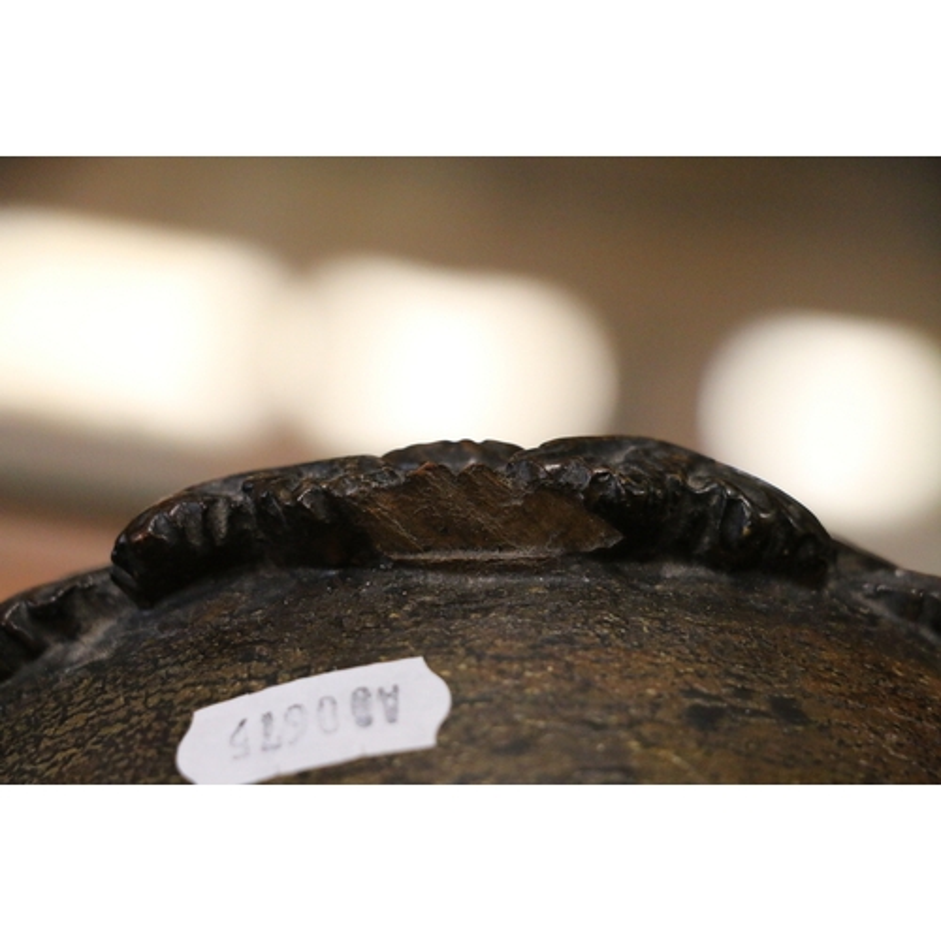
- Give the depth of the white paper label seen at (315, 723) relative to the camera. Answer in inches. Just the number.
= 5.8
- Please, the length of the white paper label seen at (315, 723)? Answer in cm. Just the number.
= 2.5
